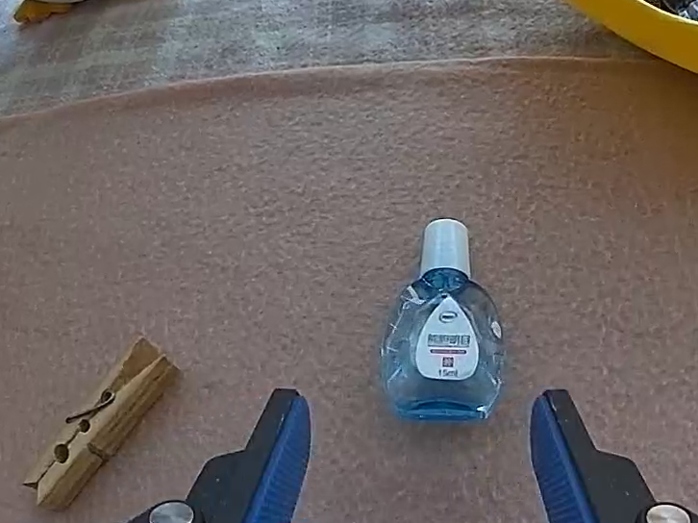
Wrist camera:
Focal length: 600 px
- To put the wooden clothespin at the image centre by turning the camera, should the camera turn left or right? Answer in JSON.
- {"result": "left"}
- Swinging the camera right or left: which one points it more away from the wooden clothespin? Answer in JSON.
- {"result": "right"}
